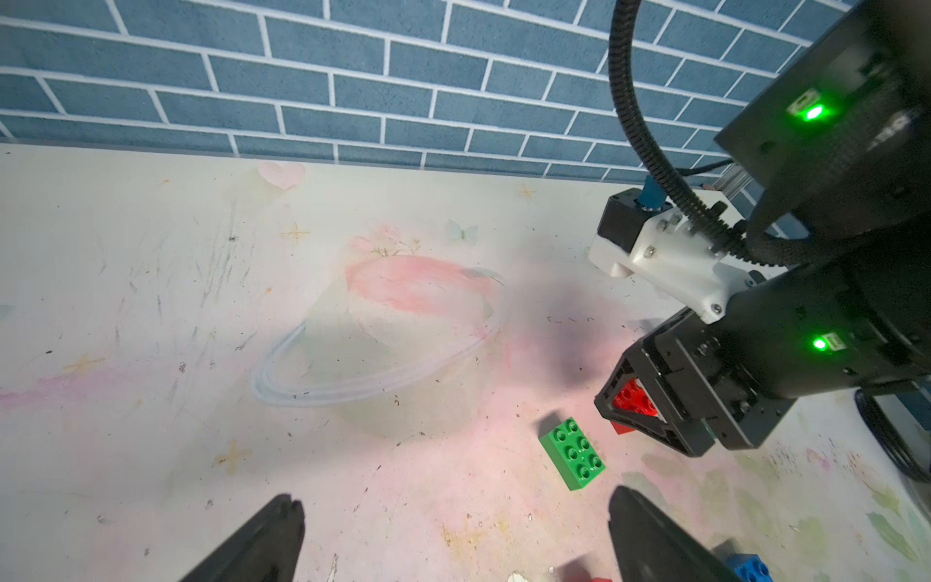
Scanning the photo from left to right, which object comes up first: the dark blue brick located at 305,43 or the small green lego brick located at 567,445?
the dark blue brick
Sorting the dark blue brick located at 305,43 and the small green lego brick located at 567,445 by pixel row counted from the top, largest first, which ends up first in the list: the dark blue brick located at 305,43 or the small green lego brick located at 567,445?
the small green lego brick
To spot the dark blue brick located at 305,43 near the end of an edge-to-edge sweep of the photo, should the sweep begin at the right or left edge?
right
